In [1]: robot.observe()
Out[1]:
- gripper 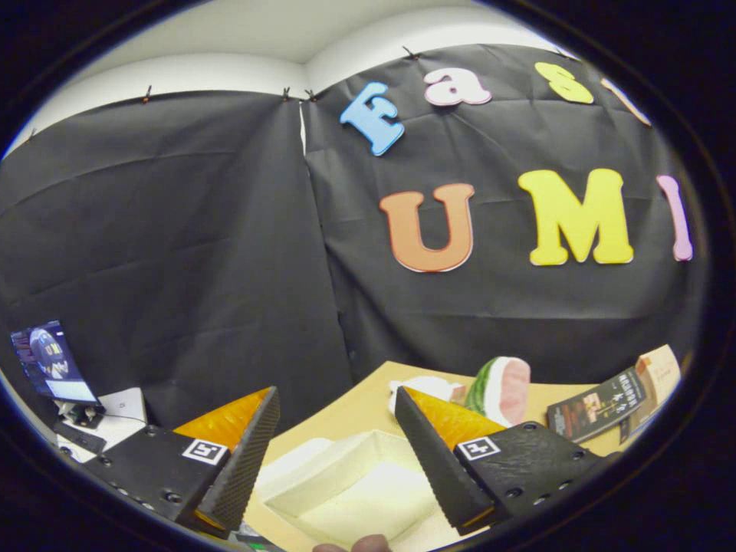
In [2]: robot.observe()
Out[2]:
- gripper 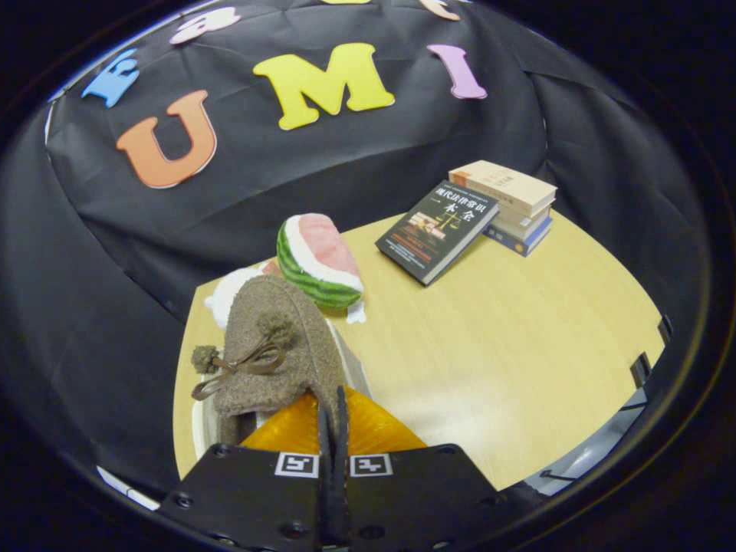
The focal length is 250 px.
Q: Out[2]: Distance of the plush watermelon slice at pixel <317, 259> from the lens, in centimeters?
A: 45.0 centimetres or so.
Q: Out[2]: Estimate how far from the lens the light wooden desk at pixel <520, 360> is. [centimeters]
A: Roughly 33.5 centimetres.
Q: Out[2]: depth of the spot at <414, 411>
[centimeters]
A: 31.8 centimetres or so.
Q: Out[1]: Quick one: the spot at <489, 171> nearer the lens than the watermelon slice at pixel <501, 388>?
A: nope
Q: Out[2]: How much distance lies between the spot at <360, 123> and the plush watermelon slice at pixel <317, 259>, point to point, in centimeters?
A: 50.4 centimetres
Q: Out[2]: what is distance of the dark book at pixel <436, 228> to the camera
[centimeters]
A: 52.5 centimetres from the camera.
